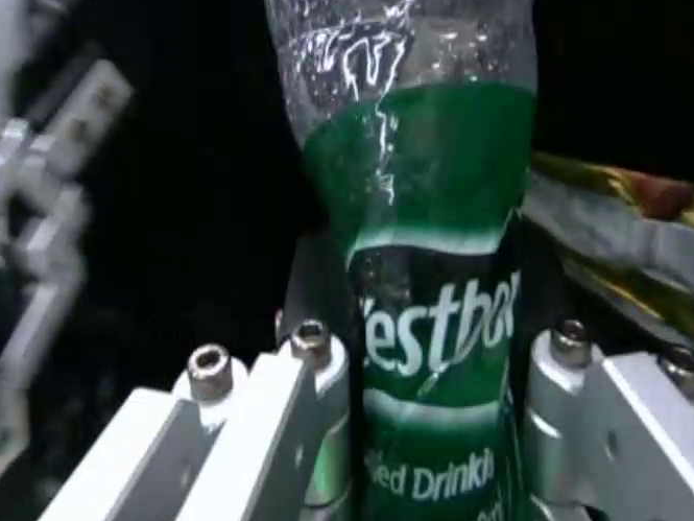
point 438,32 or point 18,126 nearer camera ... point 438,32
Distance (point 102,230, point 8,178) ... 40 millimeters
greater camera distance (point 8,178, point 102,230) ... point 102,230
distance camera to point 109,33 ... 187 millimeters
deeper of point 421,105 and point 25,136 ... point 25,136
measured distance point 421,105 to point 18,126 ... 151 millimeters
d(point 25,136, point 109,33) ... 39 millimeters
